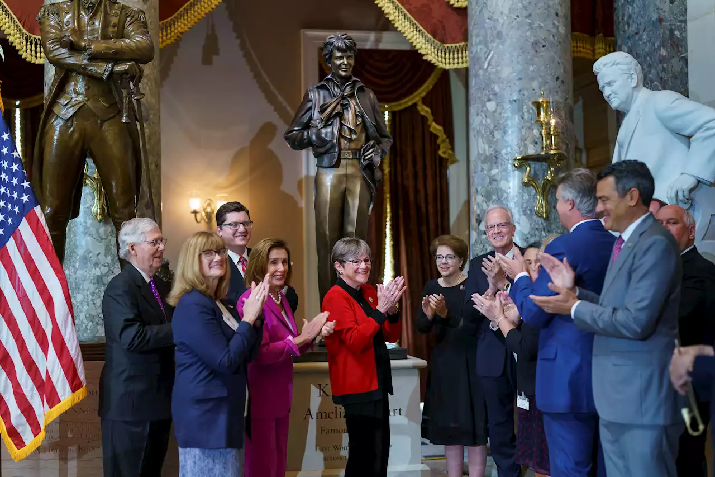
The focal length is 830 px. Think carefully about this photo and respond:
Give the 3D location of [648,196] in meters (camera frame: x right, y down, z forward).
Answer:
(1.05, -0.15, 2.99)

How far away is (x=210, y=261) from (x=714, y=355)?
1945 millimetres

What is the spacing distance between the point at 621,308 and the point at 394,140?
7.11 meters

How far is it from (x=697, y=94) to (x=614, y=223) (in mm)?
2124

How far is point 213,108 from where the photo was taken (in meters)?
9.45

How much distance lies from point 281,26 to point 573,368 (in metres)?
7.24

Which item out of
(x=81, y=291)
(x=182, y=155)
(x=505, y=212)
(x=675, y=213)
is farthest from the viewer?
(x=182, y=155)

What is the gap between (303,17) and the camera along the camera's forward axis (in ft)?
31.6

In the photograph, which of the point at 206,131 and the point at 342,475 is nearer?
the point at 342,475

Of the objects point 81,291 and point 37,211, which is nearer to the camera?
point 37,211

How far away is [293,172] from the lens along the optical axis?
31.0 ft

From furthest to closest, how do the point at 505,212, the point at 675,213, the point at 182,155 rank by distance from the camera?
the point at 182,155 > the point at 505,212 > the point at 675,213

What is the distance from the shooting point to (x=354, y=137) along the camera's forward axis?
5.75 m

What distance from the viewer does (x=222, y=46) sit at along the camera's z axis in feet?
31.1

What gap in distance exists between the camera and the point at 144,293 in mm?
3855

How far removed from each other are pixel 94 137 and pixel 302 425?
2.17m

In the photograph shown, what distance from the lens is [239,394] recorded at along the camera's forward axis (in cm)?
345

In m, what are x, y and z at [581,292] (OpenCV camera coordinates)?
(0.86, 0.21, 3.18)

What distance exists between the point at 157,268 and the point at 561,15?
12.3 feet

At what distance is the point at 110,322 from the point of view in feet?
12.3

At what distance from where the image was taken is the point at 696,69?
4.72 meters

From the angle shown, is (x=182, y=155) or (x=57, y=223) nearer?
(x=57, y=223)

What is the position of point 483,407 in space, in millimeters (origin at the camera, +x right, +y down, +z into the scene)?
(717, 963, 4707)
